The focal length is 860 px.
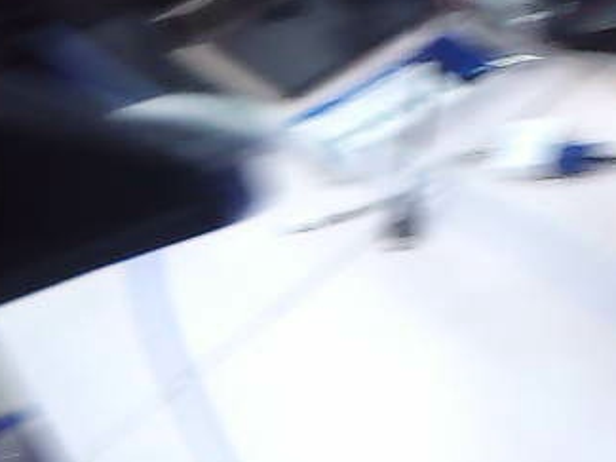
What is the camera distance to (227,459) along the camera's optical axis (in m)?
0.58

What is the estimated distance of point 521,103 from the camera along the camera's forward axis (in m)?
0.75

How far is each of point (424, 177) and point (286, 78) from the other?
0.817 feet

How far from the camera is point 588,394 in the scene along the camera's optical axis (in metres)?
0.52

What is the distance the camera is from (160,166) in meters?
0.13

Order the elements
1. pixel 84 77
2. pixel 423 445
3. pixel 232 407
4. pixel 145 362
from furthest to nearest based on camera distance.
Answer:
pixel 145 362 > pixel 232 407 > pixel 423 445 > pixel 84 77

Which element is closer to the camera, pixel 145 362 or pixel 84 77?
pixel 84 77

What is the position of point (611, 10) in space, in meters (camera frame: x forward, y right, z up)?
(0.752, 0.265, 0.193)

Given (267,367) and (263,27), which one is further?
(263,27)

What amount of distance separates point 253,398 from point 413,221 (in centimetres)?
19.3

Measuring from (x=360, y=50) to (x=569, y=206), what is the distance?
13.45 inches

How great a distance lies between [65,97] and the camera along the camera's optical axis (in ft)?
0.47

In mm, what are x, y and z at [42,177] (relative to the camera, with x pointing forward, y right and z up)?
(151, -45, 9)

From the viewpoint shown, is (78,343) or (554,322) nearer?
(554,322)

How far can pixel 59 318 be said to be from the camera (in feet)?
2.48

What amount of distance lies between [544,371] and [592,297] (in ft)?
0.22

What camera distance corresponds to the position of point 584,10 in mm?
771

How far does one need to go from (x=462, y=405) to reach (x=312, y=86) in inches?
17.54

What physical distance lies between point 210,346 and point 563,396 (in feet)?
0.90

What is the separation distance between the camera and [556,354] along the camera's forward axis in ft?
1.80

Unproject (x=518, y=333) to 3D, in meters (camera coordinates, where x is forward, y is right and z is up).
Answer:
(0.574, 0.141, -0.069)

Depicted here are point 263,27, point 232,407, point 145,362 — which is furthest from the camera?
point 263,27

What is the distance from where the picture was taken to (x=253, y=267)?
71.8 cm
